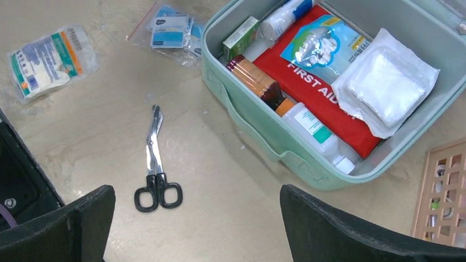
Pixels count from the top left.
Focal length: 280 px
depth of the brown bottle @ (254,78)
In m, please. Around 0.345 m.
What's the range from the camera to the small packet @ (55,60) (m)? Roughly 0.420 m from the viewpoint.
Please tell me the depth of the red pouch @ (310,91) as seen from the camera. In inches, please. It's about 14.5 in away.
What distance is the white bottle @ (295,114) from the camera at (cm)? Estimated at 33.2 cm.
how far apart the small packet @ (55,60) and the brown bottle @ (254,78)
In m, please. Roughly 0.297 m.
